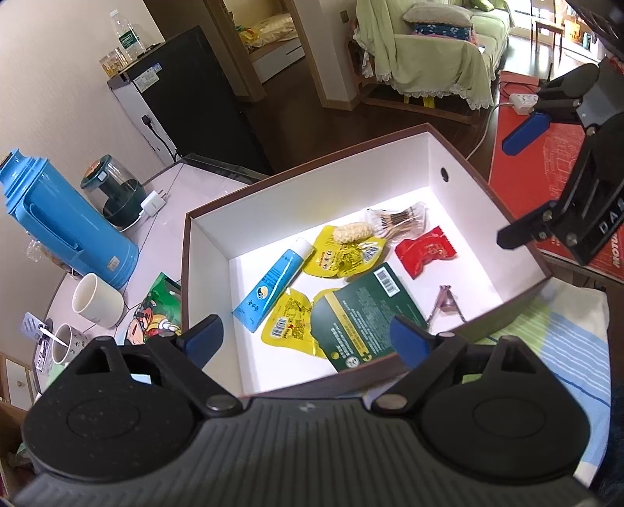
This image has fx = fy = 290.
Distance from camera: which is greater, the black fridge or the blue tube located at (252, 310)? black fridge
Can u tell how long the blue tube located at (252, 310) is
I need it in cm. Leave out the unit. 14.0
